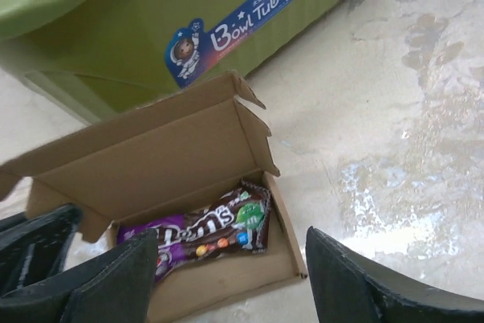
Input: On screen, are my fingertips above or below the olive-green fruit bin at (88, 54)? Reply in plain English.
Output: In the photo, the fingertips are below the olive-green fruit bin at (88, 54).
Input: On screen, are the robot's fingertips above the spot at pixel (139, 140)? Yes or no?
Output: No.
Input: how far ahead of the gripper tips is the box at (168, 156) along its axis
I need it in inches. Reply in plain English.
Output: For the fingertips to be even with the box at (168, 156), the arm must advance 2.2 inches.
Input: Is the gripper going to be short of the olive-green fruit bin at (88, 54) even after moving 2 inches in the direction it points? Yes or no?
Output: yes
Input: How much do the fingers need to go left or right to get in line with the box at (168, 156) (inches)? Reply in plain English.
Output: Lining my fingers up with the box at (168, 156) takes a sideways move of 1.5 inches left.
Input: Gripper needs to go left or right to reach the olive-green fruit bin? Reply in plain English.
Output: To grasp the olive-green fruit bin, the jaws have to slide left.
